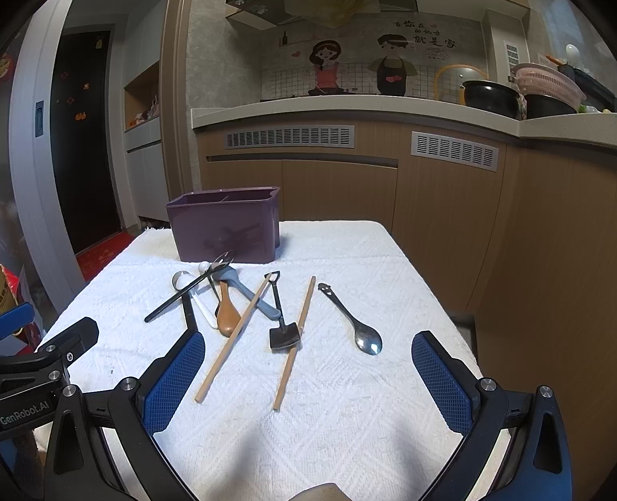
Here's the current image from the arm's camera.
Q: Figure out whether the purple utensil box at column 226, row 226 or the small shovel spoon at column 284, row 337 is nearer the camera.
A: The small shovel spoon.
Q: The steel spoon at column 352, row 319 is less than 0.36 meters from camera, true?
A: Yes.
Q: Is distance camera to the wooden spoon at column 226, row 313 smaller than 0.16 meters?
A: No.
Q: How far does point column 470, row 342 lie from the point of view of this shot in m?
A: 0.83 meters.
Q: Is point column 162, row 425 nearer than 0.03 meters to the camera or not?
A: No.
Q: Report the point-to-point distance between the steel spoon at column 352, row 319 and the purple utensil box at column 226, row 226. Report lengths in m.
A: 0.23 meters.
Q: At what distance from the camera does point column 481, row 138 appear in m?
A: 0.57 meters.
